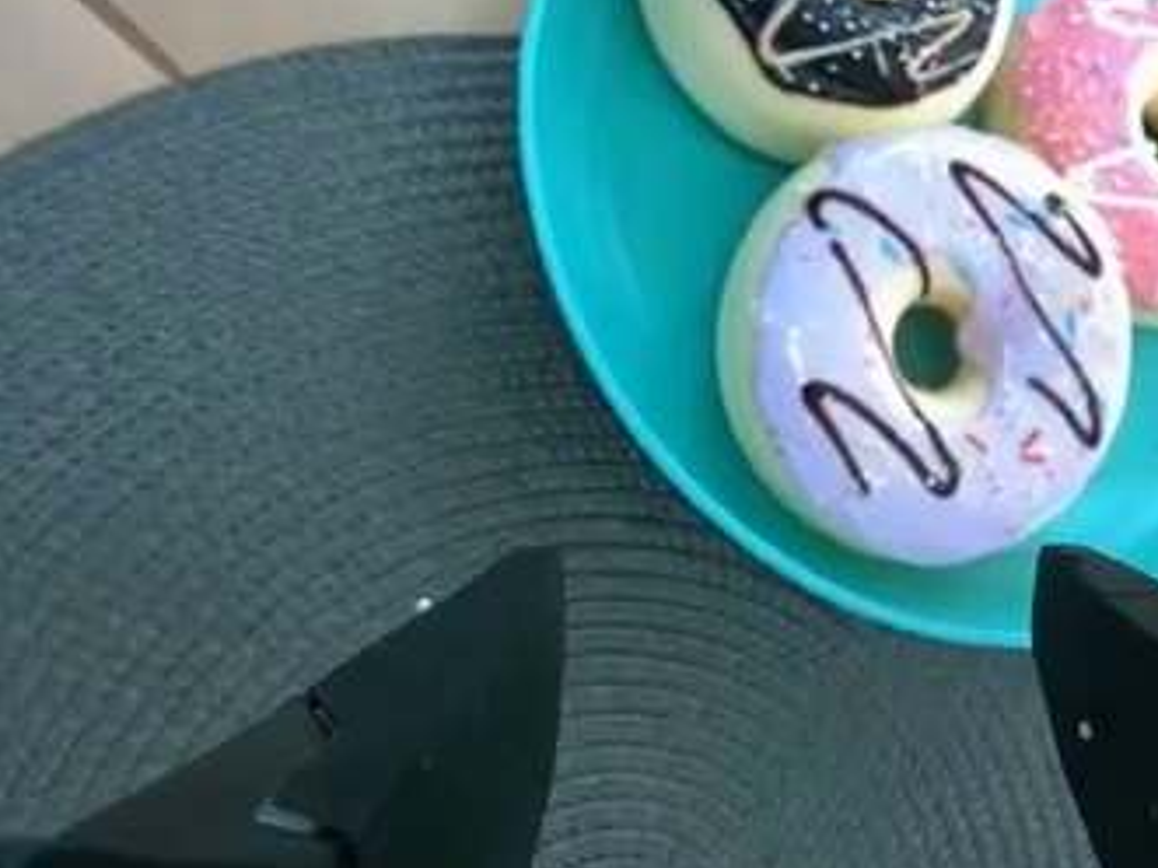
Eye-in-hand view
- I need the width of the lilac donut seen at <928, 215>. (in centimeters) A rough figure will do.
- 8 centimeters
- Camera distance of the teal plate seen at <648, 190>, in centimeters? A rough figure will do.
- 24 centimeters
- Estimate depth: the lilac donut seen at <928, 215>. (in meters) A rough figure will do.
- 0.21 meters
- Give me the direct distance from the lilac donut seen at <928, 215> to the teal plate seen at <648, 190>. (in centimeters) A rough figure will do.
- 6 centimeters
